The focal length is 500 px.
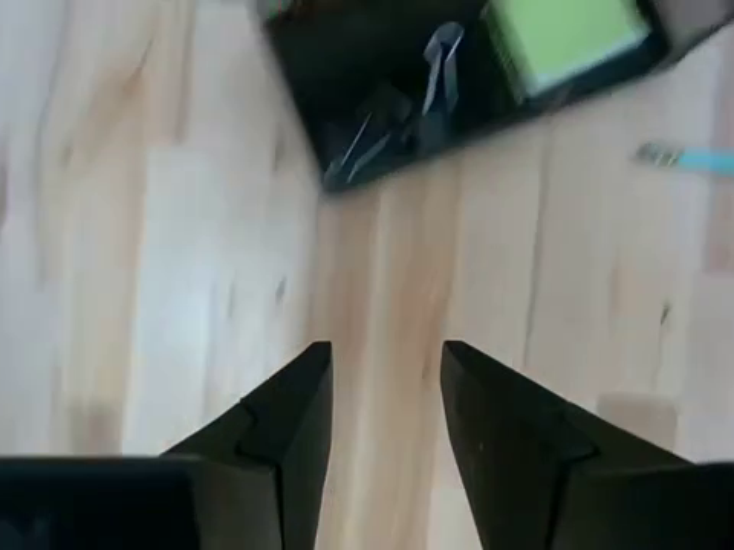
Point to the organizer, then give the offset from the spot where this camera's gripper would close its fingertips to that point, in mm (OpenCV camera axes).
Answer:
[358, 92], offset (-10, -114, 145)

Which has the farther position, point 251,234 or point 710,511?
point 251,234

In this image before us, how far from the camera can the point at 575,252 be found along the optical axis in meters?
0.281

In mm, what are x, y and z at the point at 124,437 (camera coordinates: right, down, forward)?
(-135, 91, 268)

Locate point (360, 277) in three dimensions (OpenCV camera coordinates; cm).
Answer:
(-0.4, 0.1, 27.5)

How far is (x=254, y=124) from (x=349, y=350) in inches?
5.37

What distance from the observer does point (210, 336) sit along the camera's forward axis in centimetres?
27.1

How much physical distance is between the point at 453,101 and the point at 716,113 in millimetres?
156

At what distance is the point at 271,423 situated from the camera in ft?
0.221

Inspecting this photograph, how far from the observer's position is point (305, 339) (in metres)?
0.274

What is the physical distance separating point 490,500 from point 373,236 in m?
0.203

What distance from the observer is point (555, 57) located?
272 mm

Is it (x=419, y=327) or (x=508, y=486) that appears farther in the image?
(x=419, y=327)

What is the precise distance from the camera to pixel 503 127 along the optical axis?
0.267m

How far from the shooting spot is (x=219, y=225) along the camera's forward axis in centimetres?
27.2

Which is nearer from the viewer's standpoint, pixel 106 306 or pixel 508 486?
pixel 508 486

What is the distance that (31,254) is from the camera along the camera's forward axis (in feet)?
0.874

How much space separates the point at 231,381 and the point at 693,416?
0.854 feet
